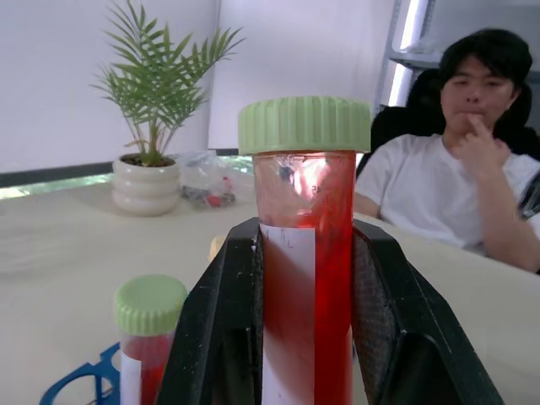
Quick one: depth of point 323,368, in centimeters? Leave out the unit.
8.1
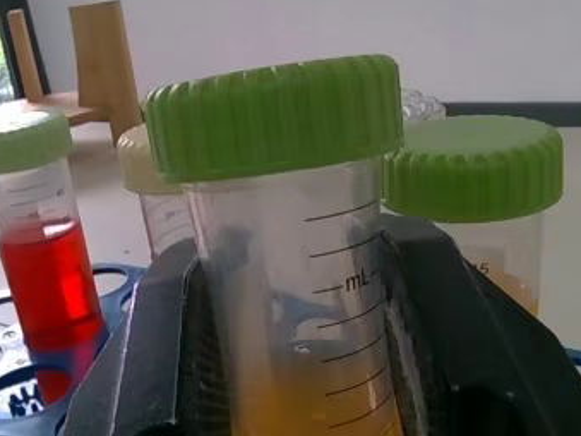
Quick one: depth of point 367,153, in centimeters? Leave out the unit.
8.1
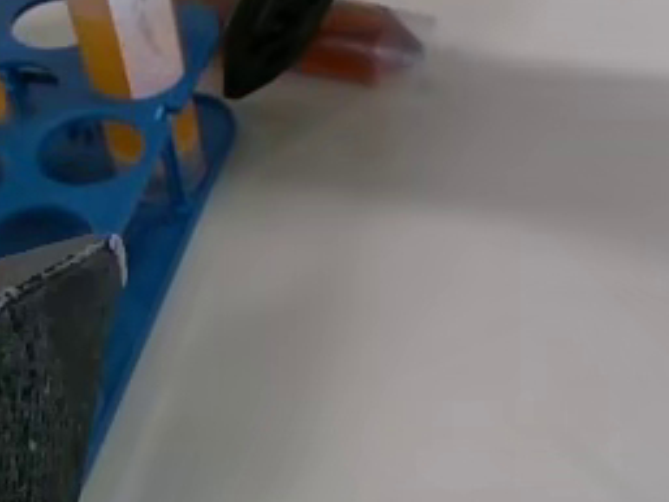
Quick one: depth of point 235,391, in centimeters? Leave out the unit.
27.9
